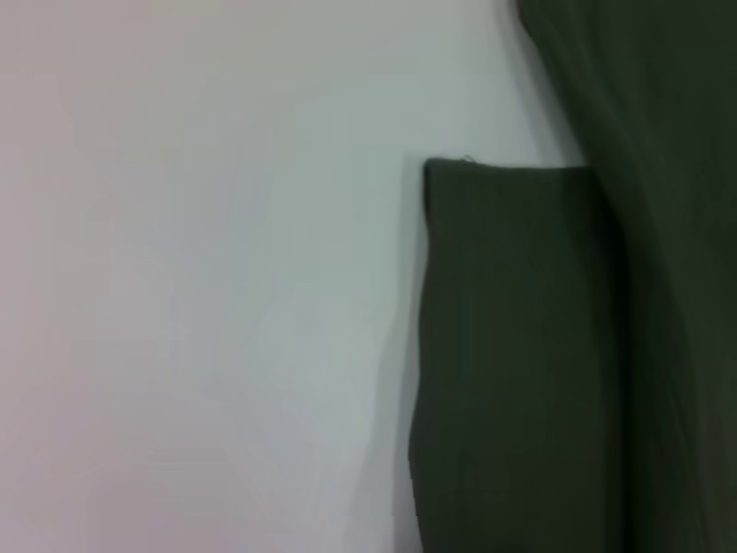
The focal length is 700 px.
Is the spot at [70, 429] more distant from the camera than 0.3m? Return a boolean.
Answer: false
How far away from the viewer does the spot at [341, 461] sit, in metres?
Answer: 0.198m
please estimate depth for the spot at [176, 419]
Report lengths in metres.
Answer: 0.190m
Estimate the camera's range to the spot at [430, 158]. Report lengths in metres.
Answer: 0.240m
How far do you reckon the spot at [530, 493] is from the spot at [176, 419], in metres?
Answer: 0.105m
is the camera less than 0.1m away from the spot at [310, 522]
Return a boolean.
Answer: false
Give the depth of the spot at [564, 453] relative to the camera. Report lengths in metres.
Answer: 0.218m
